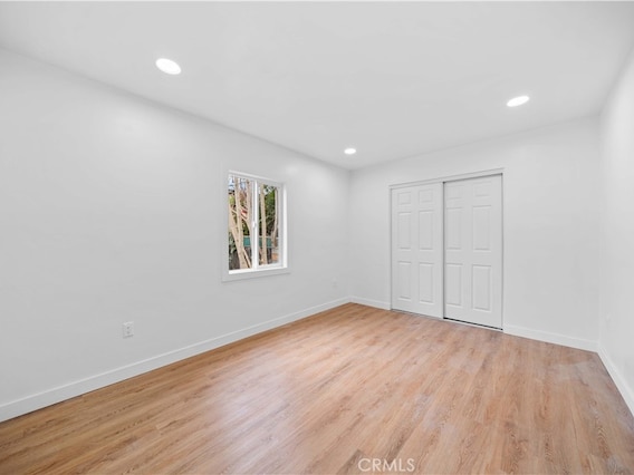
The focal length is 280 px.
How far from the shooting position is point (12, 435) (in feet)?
5.33

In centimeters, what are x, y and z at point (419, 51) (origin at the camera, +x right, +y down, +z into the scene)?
(67, -122, 184)

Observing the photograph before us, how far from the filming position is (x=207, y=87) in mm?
2268

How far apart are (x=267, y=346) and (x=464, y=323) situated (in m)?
2.60

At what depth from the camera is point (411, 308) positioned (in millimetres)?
4263

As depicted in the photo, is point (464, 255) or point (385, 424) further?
point (464, 255)

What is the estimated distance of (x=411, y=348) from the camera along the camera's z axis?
2925 millimetres

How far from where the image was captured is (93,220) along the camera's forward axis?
7.00 feet

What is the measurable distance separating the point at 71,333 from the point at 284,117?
2.56m

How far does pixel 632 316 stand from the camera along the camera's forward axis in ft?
6.25

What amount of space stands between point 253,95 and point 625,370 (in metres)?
3.52

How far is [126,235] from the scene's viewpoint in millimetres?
2311

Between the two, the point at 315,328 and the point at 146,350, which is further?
the point at 315,328

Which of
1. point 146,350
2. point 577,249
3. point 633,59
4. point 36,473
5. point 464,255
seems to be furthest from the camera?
point 464,255

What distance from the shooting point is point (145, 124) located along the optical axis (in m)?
2.43

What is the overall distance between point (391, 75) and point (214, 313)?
272 cm

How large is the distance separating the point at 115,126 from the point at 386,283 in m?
3.90

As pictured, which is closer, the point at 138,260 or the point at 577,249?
the point at 138,260

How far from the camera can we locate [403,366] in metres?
2.53

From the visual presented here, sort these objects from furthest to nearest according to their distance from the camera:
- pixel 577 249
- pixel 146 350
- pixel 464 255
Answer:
pixel 464 255 → pixel 577 249 → pixel 146 350

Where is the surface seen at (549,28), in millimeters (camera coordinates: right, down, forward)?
(1358, -1223, 1657)

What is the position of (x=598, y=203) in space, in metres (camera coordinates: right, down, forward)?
(2.79, -0.34, 2.82)

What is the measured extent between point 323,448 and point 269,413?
1.53ft
